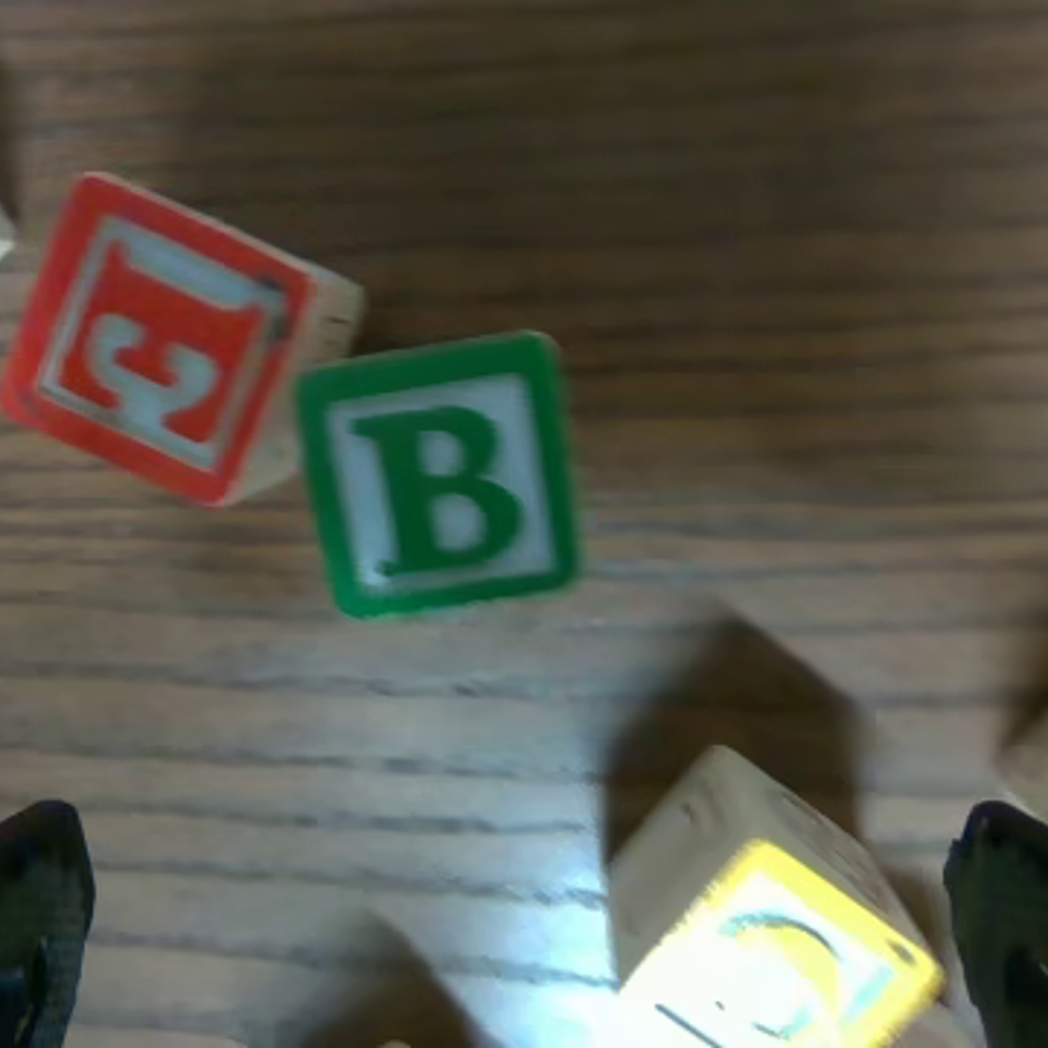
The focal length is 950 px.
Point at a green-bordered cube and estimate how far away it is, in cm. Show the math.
Position in the image: (435, 446)
Endpoints: (313, 495), (566, 456)
Size in the image = √((566 - 313)² + (495 - 456)²) = 256 px
Real size ≈ 2.9 cm
Distance from the camera = focal length × real size / size in the image = 950 × 2.9 / 256 = 10.8 cm
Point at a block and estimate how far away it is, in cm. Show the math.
Position in the image: (184, 318)
Endpoints: (36, 286), (289, 397)
Size in the image = √((289 - 36)² + (397 - 286)²) = 276 px
Real size ≈ 3.1 cm
Distance from the camera = focal length × real size / size in the image = 950 × 3.1 / 276 = 10.7 cm
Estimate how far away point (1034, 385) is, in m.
0.133
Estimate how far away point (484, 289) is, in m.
0.134
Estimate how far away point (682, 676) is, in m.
0.142
